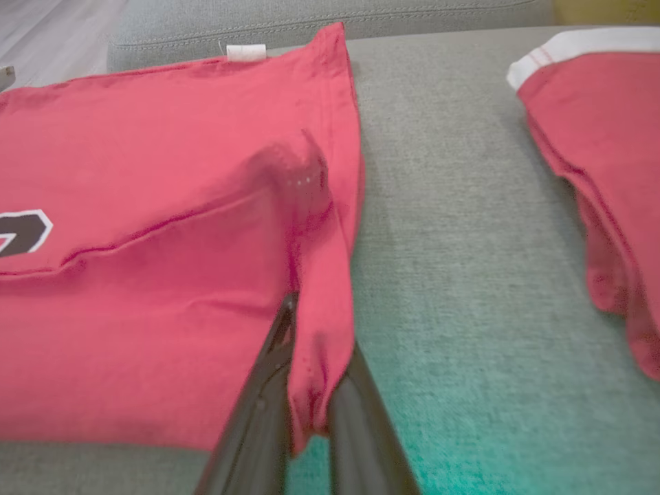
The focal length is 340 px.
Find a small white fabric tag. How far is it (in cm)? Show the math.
Position in the image: (249, 56)
Edge pixels: (227, 53), (265, 52)
Apparent size = sqrt((265 - 227)**2 + (53 - 52)**2) = 38 px
Actual size ~ 2.7 cm
Depth = focal length * actual size / apparent size = 340 * 2.7 / 38 = 24.2 cm
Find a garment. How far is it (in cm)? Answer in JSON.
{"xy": [631, 93], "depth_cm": 12.1}
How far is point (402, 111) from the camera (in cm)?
17.6
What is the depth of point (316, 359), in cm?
7.5
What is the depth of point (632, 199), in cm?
10.0
